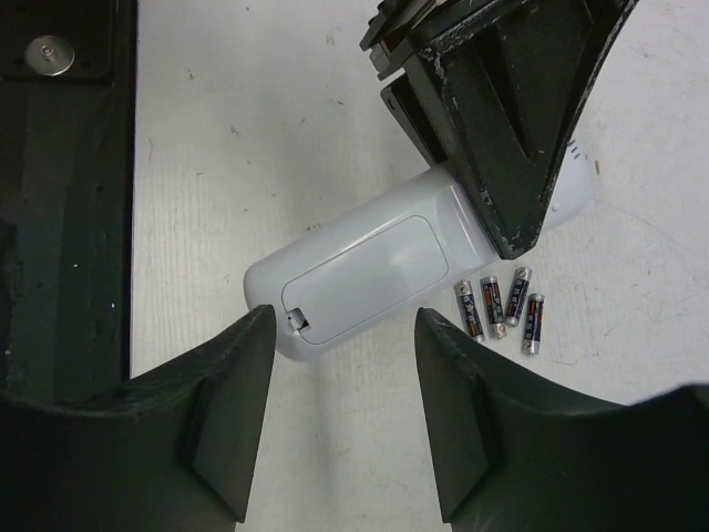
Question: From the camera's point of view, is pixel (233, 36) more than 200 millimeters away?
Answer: Yes.

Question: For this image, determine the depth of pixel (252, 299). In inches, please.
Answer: 6.3 inches.

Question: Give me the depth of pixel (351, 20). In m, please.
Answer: 0.337 meters.

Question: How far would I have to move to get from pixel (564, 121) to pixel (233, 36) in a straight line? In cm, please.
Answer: 26.5 centimeters.

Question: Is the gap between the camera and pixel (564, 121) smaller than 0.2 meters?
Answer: Yes.

